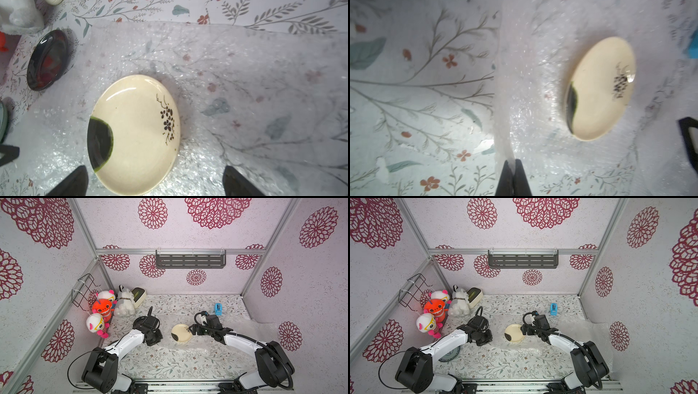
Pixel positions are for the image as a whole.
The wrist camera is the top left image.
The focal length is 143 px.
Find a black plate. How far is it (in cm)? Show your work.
Pixel: (48, 60)
Edges: (32, 90), (64, 33)
Size in pixels = √((64 − 32)² + (90 − 33)²) = 65 px
Actual size ≈ 14.8 cm
Distance from the camera = focal length × actual size / size in pixels = 143 × 14.8 / 65 = 32.6 cm
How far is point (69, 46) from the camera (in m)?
0.358
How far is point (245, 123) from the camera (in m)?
0.162
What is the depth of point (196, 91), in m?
0.195
